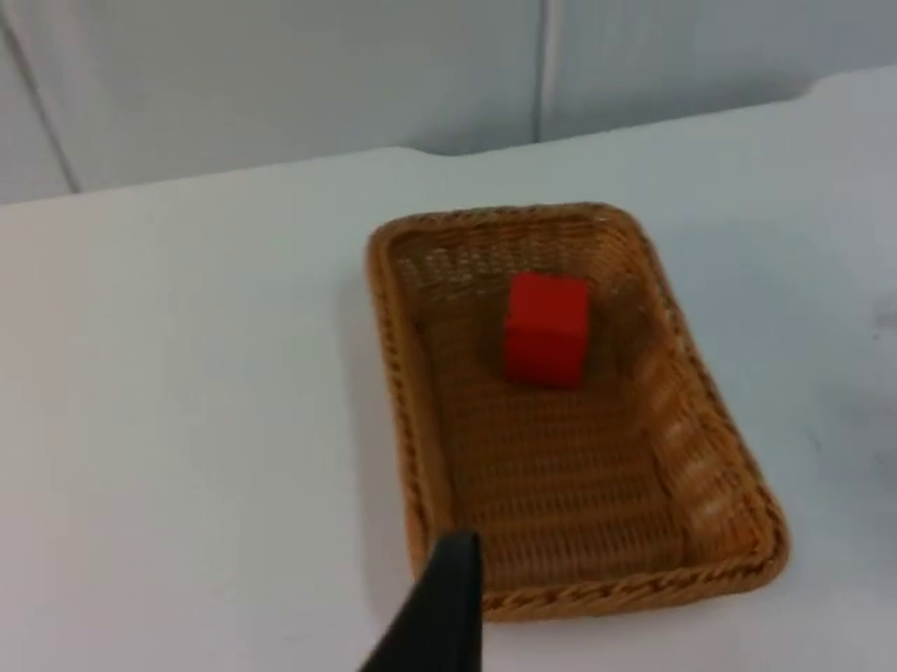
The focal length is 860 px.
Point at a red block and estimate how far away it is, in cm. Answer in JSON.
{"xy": [547, 322], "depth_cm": 51.1}
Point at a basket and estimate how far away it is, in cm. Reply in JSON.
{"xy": [614, 493], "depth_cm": 49.8}
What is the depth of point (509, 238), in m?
0.591
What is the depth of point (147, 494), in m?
0.510
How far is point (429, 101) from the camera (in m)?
0.728
